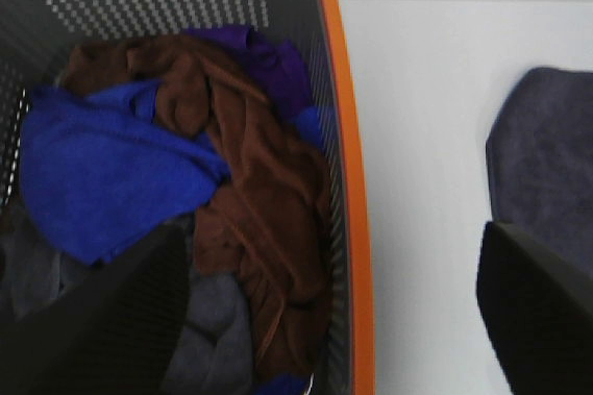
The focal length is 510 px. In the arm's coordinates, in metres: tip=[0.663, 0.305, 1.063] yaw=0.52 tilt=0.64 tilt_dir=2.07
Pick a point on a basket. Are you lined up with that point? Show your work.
Basket: at (345, 158)
Going straight down, the gripper lands at: (316, 268)
Gap right in the image ≈ 0.013 m
Gap up in the image ≈ 0.056 m
Image right, in the arm's axes = (cos(yaw), sin(yaw)) = (cos(0.52), sin(0.52)) = (0.868, 0.497)
Image up, in the arm's axes = (-sin(yaw), cos(yaw)) = (-0.497, 0.868)
Move = gap right · image right + gap up · image up = 0.013 · (0.868, 0.497) + 0.056 · (-0.497, 0.868) = (-0.017, 0.055) m
Target = tip + move = (0.663, 0.305) + (-0.017, 0.055) = (0.646, 0.360) m
Length of the move = √((-0.017)² + 0.055²) = 0.058 m
Lined up (within 0.02 m)? 0.058 ≥ 0.02, so no
